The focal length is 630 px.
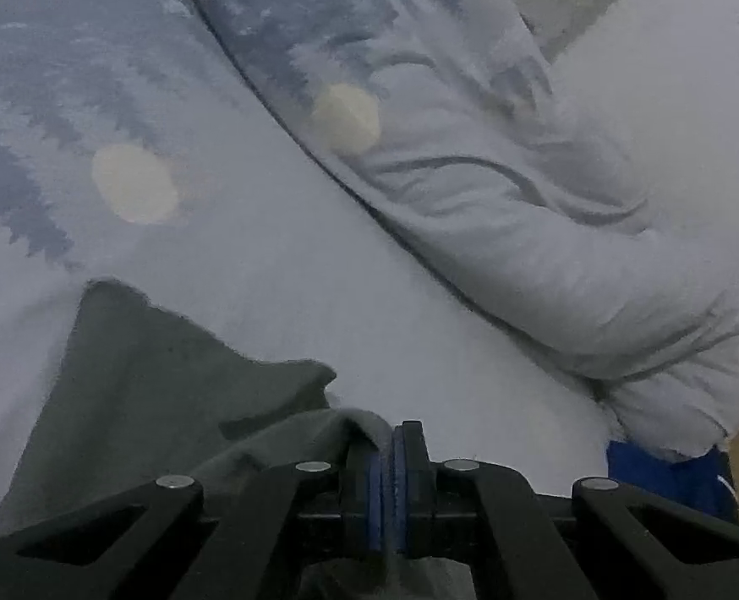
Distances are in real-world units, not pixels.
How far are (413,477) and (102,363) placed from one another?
0.258 m

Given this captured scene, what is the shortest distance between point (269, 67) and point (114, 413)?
445mm

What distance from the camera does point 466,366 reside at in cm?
71.3

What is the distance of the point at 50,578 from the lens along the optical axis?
6.2 centimetres

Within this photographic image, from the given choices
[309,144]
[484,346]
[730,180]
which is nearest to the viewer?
[309,144]

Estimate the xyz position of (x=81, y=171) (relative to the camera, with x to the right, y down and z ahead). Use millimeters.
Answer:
(-197, -87, 395)

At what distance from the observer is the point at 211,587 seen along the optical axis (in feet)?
0.223

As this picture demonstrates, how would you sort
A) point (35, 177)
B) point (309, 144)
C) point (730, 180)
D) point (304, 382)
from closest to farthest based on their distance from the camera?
point (35, 177)
point (304, 382)
point (309, 144)
point (730, 180)

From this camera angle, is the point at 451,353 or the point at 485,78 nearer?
the point at 451,353

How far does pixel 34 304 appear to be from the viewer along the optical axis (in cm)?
31.3

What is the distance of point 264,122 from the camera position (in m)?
0.636

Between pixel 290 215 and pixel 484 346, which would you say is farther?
pixel 484 346

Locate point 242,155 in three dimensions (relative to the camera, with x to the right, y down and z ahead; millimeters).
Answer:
(-118, -133, 568)

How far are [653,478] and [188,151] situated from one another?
0.900m

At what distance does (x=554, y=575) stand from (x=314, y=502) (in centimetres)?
4.7

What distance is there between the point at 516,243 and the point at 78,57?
1.742ft

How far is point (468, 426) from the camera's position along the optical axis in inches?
25.26

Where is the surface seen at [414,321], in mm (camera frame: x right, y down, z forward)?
(48, 23, 667)

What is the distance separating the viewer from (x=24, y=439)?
268 mm

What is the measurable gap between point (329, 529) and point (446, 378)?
56.3cm

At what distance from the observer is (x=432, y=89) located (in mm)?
712

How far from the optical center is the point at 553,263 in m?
0.781
